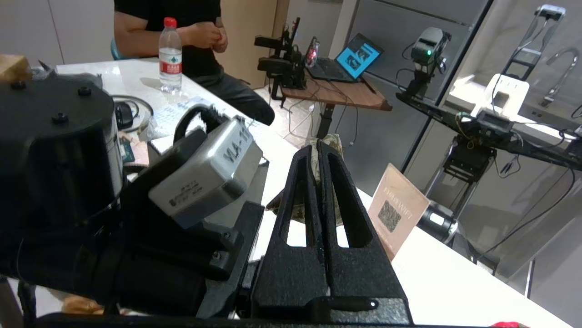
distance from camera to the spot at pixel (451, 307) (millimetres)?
Around 493 millimetres.
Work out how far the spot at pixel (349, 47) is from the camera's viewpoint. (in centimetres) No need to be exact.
Around 160 centimetres.
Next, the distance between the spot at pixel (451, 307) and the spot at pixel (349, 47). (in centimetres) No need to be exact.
Around 142 centimetres.
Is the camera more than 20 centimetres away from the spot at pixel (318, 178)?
No.
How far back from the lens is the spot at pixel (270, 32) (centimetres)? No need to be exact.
Around 305 centimetres.
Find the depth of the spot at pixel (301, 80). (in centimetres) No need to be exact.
Around 127 centimetres.
